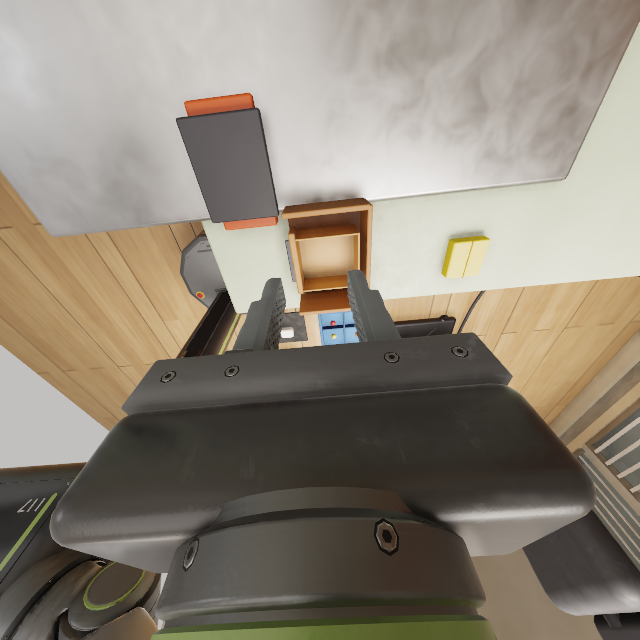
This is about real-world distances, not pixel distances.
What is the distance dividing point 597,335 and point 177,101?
10.239ft

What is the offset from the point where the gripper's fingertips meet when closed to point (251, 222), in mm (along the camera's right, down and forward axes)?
(-137, -176, 309)

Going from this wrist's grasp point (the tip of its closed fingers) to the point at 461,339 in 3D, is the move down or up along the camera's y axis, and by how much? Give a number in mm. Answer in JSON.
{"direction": "down", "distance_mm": 30}

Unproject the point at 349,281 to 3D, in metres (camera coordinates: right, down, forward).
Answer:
(0.019, -0.025, 0.148)

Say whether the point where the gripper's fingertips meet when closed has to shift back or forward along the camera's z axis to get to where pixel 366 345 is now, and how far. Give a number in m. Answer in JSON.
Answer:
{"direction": "back", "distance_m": 0.085}

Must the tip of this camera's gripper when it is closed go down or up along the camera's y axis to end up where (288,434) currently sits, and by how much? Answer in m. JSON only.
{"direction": "down", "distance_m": 0.050}

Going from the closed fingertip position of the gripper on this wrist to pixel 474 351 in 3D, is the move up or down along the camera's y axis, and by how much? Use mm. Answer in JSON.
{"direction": "down", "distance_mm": 33}

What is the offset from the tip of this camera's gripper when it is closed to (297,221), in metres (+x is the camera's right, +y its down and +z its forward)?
(-0.045, -0.189, 0.335)

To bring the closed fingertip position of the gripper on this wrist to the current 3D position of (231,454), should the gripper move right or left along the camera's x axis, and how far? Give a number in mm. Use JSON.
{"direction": "left", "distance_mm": 17}

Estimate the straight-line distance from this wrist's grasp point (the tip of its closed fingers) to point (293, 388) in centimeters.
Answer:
10.6

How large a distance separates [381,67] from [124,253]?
174.7 centimetres

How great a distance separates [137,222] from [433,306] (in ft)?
5.906

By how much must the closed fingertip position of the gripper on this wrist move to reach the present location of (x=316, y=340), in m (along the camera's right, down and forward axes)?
(-0.027, 0.197, 1.788)

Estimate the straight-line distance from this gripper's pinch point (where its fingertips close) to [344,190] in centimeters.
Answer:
37.3

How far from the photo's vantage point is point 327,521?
0.035 m

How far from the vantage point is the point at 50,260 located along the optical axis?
1.487m

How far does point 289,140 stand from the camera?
1.325 feet

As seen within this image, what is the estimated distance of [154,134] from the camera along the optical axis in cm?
39.5

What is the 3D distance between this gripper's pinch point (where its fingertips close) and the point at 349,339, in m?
0.552

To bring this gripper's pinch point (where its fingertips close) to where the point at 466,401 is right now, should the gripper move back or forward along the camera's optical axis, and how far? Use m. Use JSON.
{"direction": "back", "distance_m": 0.106}
